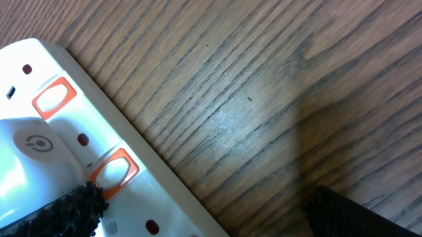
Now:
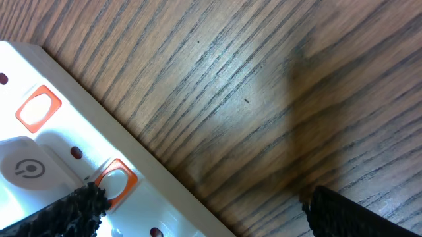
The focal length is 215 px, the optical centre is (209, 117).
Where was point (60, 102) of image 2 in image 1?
[75, 92]
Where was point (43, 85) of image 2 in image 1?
[62, 77]
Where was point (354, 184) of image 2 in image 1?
[356, 184]
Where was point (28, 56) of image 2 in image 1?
[52, 53]
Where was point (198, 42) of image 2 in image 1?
[207, 45]
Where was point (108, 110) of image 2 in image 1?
[117, 106]
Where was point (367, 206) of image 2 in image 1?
[372, 208]
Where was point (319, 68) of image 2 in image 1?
[317, 69]
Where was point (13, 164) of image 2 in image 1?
[25, 137]
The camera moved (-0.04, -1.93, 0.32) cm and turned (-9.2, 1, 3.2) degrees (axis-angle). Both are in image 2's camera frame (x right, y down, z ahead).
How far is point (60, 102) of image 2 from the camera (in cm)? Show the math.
In image 1: (75, 92)
Lens distortion: small
Corrected for the turn = (75, 92) rotated by (9.2, -1, -3.2) degrees = (63, 64)
Disparity in y = 64 − 102 = -38 px
Pixels from centre = 64 − 117 = -53 px
Depth = (focal length × move down − pixels from centre × move ahead) ÷ disparity = (215 × (-1.93) − (-53) × 0.32) ÷ (-38) = (-414.95 − (-16.96)) ÷ (-38) = -397.99 ÷ (-38) = 10.5 cm
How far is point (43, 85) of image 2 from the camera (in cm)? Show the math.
In image 1: (62, 77)
Lens distortion: small
Corrected for the turn = (62, 77) rotated by (9.2, -1, -3.2) degrees = (47, 48)
Disparity in y = 48 − 85 = -37 px
Pixels from centre = 48 − 117 = -69 px
Depth = (focal length × move down − pixels from centre × move ahead) ÷ disparity = (215 × (-1.93) − (-69) × 0.32) ÷ (-37) = (-414.95 − (-22.08)) ÷ (-37) = -392.87 ÷ (-37) = 10.6 cm
